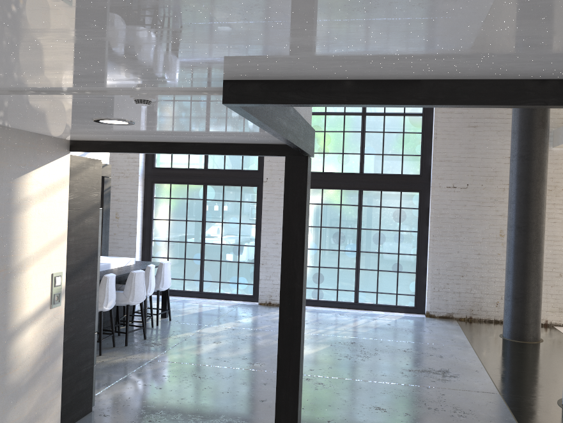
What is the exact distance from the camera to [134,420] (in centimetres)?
478

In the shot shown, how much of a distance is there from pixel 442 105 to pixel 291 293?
223 centimetres

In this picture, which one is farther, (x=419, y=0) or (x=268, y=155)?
(x=268, y=155)

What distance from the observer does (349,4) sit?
3.93 ft

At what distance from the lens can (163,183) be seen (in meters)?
11.2

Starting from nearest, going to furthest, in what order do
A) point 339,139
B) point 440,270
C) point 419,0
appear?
1. point 419,0
2. point 440,270
3. point 339,139

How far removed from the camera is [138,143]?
4187mm

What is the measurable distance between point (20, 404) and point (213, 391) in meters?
2.11

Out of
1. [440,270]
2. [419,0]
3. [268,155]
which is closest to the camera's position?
[419,0]

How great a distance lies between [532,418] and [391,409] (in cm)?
127

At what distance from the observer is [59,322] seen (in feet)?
14.0

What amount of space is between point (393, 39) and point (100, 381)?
527cm

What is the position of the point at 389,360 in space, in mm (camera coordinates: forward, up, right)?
(6993, -1837, 1333)

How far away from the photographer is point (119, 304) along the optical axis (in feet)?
23.6

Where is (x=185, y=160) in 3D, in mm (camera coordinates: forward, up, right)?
(11133, 1004, -1883)

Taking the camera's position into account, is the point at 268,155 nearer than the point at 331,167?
Yes

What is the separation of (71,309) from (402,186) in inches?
277

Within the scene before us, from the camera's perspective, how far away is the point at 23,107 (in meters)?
2.77

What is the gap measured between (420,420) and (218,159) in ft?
23.2

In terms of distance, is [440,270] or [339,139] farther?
[339,139]

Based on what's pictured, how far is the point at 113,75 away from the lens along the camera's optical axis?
1988mm

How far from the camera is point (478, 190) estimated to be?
9783 millimetres

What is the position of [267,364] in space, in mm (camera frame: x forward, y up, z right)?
(6610, -1781, -164)
